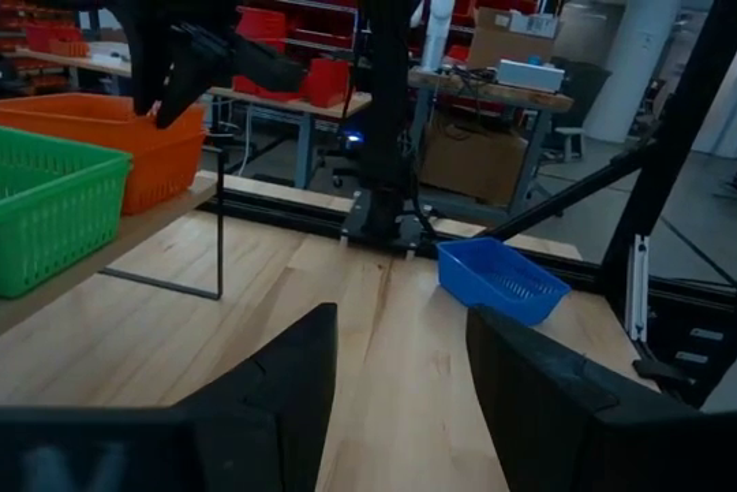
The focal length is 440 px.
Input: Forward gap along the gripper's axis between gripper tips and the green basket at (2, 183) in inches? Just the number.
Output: 9.1
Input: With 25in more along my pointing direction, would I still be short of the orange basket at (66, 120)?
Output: no
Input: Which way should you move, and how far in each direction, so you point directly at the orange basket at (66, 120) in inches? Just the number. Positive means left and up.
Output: (9.7, 1.3)
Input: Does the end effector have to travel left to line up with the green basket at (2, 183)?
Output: yes
